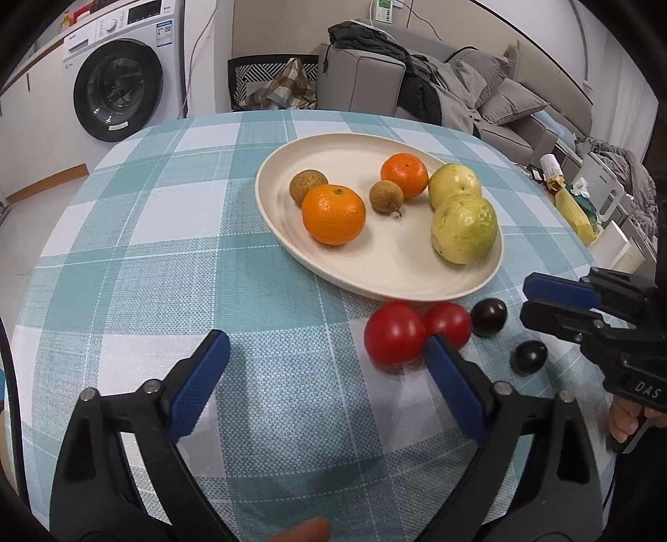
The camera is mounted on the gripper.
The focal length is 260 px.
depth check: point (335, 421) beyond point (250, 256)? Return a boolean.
False

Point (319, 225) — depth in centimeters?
Around 15.0 cm

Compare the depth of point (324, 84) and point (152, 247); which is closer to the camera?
Point (152, 247)

